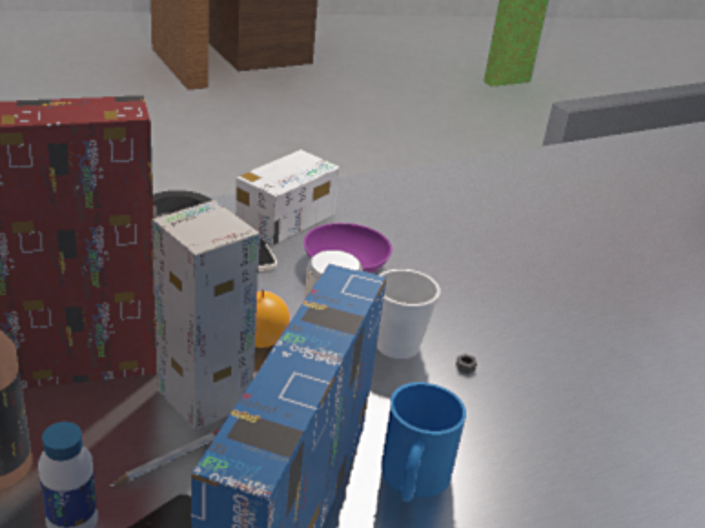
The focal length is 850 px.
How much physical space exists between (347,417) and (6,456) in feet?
0.954

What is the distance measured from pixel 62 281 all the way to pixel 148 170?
13.7cm

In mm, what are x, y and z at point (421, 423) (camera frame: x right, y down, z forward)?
(63, 148, 796)

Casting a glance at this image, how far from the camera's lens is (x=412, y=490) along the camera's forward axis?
70.8 centimetres

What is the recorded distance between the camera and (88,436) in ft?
2.538

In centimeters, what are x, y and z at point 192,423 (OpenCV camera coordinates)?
(-15.2, 15.2, 79.5)

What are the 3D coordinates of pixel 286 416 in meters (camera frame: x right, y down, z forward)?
(-0.044, 0.102, 0.569)

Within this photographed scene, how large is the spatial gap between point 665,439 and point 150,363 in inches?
20.17

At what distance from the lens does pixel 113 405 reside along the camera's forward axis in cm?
81.2

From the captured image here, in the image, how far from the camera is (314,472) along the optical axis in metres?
0.624

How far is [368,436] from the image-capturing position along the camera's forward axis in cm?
81.7

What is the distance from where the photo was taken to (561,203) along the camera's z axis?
1270 mm

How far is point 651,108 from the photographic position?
1.806 m

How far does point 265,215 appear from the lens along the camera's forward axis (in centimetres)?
108.1

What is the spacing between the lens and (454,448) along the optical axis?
74.3 centimetres
